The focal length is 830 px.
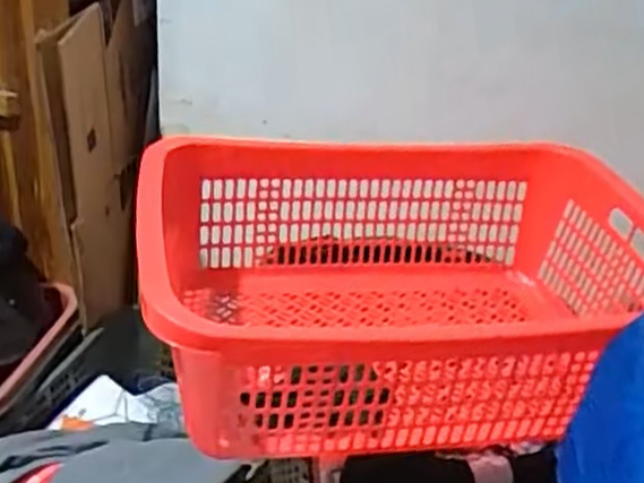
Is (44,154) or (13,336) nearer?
(13,336)

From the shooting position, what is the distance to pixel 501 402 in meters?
0.91

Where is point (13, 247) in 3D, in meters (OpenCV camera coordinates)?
(-0.549, 0.010, 1.471)

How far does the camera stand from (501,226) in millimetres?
1265

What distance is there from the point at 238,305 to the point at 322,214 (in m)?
0.18

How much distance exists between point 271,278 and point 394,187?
0.726 ft

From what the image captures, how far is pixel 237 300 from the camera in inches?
45.62

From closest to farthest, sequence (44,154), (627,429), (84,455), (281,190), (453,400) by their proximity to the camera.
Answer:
(627,429) < (453,400) < (281,190) < (84,455) < (44,154)

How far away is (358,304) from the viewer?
1.19 metres

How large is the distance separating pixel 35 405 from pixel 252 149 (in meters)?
0.71

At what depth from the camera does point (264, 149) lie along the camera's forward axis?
3.644ft

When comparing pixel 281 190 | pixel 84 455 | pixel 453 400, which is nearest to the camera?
pixel 453 400

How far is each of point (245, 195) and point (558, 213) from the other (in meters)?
0.48

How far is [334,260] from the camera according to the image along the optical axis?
1250mm

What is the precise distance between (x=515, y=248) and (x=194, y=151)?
1.717 ft

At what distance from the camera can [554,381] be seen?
90.0cm

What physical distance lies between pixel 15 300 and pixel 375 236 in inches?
27.37

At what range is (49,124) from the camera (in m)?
1.57

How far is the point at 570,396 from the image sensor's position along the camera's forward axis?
923mm

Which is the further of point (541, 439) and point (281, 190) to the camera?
point (281, 190)

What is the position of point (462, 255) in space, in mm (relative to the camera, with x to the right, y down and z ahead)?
(215, 20, 1274)

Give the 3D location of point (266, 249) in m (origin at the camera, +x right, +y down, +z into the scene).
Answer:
(-0.080, 0.011, 1.193)

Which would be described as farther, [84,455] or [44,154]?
[44,154]
